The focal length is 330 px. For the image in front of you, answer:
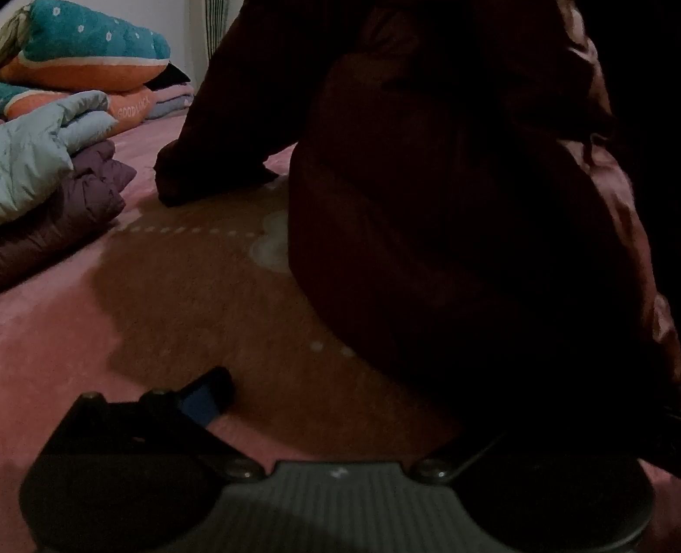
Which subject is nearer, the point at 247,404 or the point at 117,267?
the point at 247,404

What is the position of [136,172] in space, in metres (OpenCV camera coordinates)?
(-0.282, -0.149, 0.371)

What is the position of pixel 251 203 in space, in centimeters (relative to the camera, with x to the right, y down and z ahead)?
(-8.1, -6.8, 28.4)

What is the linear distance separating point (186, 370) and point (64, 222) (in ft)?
0.625

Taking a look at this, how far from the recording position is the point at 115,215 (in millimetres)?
239

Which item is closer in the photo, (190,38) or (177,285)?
(177,285)

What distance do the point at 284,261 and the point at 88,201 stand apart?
18.4cm

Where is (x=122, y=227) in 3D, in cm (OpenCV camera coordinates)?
(-20.7, -5.0, 25.6)

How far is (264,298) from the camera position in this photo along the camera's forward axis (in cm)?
18.3

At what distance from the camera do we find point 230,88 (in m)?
0.183

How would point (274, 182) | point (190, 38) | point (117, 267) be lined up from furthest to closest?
point (190, 38) → point (274, 182) → point (117, 267)

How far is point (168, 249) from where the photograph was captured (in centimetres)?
22.2

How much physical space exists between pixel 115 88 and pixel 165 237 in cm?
82.8

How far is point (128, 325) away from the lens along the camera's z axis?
16.2cm

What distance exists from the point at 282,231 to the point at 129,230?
0.493 ft

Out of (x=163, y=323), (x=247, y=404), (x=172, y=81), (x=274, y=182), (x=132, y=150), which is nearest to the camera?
(x=247, y=404)

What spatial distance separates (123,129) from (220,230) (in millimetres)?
863

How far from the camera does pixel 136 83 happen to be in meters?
0.715

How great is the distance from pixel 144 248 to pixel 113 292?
0.174 ft

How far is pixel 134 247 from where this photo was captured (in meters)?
0.227

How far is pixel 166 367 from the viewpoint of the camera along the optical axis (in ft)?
0.456

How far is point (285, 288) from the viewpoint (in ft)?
0.628

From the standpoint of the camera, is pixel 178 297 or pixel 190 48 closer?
pixel 178 297
